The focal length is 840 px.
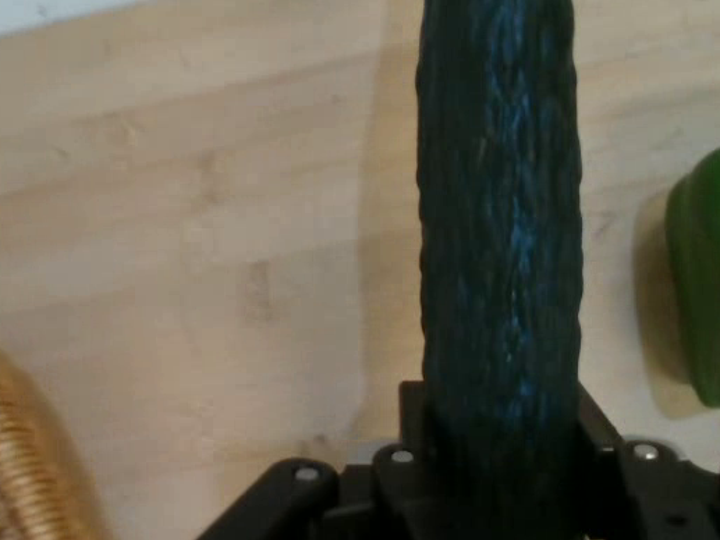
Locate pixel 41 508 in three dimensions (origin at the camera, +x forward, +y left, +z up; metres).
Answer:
(0.264, 0.101, -0.076)

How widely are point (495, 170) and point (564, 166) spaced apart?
0.01 m

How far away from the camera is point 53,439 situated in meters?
0.31

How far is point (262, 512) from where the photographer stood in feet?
0.40

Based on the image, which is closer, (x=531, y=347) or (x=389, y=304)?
(x=531, y=347)

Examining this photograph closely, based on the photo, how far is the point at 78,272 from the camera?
1.052 feet

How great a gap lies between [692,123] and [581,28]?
0.173ft

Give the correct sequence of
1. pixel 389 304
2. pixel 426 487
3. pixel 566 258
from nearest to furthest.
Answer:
pixel 426 487, pixel 566 258, pixel 389 304

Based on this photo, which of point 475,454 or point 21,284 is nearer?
point 475,454

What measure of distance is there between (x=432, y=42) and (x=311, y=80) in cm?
17.3

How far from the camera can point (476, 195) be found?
150mm

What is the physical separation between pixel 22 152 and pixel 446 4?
234 millimetres

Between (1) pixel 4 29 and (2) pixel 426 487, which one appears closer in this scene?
(2) pixel 426 487

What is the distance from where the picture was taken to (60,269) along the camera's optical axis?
32.2 cm

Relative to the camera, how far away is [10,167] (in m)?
0.33

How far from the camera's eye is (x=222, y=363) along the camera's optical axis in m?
0.31

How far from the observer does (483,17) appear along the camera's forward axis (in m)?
0.15

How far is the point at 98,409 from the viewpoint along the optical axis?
1.008 ft

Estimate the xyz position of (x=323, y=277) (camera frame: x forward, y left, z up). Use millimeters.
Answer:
(308, 13, -3)

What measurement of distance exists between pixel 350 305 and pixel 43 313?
0.385 ft

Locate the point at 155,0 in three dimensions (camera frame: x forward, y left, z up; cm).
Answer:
(34.3, 8.3, 10.9)

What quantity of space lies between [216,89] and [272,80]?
2.2cm

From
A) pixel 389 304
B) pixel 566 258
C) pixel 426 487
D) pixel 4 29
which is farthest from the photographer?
pixel 4 29
